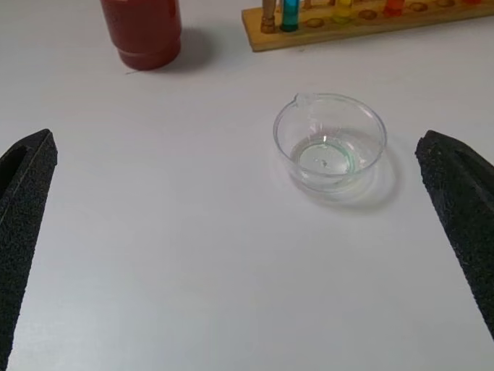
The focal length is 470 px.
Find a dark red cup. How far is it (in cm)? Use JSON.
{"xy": [140, 11], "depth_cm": 44.3}
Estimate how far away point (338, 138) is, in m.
0.417
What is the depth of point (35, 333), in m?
0.334
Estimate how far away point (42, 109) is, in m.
0.479
